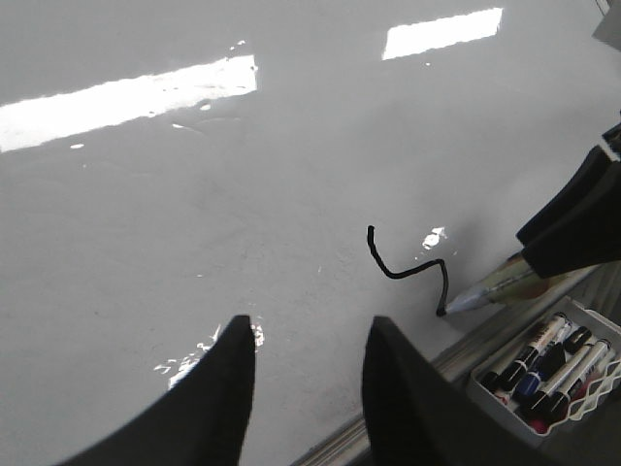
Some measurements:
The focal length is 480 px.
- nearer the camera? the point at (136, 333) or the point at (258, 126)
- the point at (136, 333)
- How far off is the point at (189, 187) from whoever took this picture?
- 272 millimetres
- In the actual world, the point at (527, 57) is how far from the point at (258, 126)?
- 305 millimetres
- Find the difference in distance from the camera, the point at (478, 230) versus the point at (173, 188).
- 106 millimetres
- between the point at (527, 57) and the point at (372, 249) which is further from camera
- the point at (527, 57)
